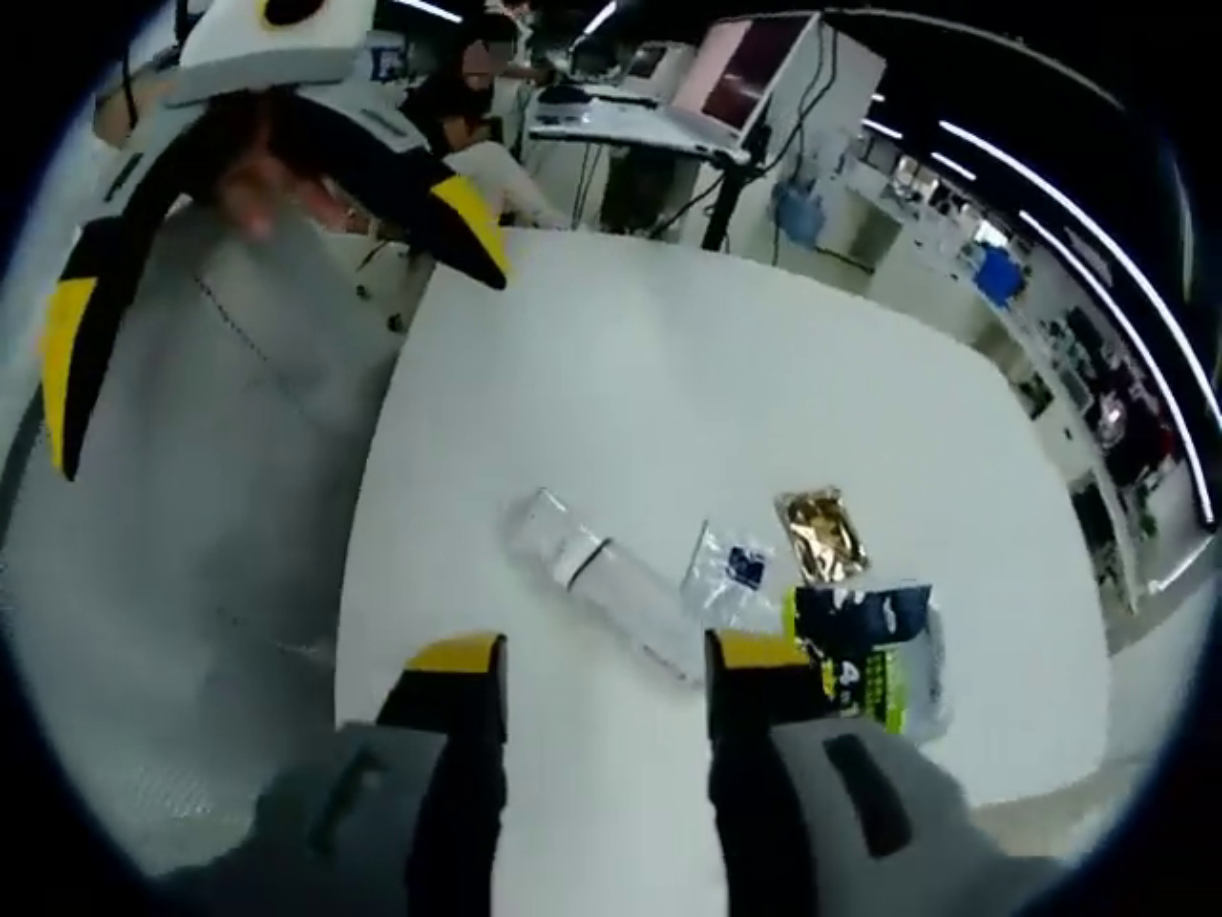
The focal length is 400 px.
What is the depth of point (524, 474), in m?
0.216
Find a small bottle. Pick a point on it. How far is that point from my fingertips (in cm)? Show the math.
Where the fingertips would meet: pixel (640, 619), depth: about 12.8 cm
Small bottle: pixel (583, 562), depth: about 16.5 cm
Forward = object depth - fingertip depth = 16.5 - 12.8 = 3.7 cm
Right of the fingertips: about -2.1 cm
Down from the fingertips: about -1.0 cm
Distance = sqrt(forward^2 + right^2 + down^2) = sqrt(3.7^2 + (-2.1)^2 + (-1.0)^2) = 4.4 cm
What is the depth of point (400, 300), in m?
1.395
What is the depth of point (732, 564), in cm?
20.6
